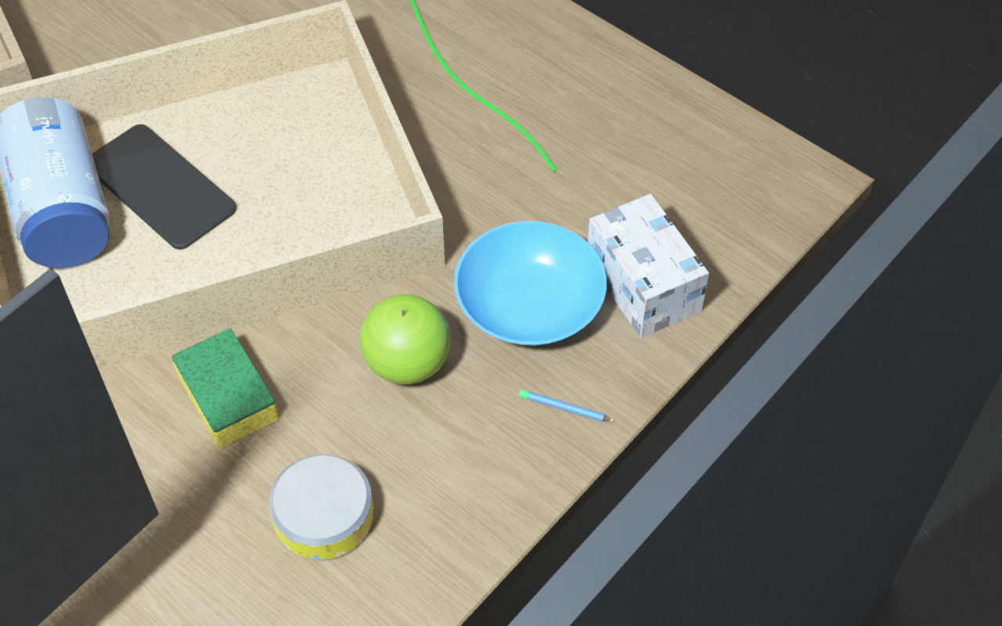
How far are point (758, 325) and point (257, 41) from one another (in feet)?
3.277

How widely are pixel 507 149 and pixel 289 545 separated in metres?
0.480

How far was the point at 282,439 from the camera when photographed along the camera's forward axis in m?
1.290

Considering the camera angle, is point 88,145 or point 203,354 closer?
point 203,354

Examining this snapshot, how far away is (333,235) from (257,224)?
7.6cm

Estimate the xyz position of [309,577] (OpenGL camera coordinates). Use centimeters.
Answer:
(-15.8, -21.8, -121.6)

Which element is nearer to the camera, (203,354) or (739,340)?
(203,354)

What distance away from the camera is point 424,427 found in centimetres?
129.7

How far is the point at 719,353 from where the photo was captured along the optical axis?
4.462ft

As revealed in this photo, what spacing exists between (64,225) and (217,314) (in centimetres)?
16.2

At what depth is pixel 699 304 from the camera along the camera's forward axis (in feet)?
4.442

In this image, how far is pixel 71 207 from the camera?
1.332m

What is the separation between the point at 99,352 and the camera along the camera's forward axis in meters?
1.312

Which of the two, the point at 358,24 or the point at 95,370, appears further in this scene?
the point at 358,24

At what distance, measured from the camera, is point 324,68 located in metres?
1.539

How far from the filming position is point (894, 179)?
236.3 centimetres

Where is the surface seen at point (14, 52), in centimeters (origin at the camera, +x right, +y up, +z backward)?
(-48.0, 25.7, -145.2)

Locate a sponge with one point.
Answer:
(225, 387)
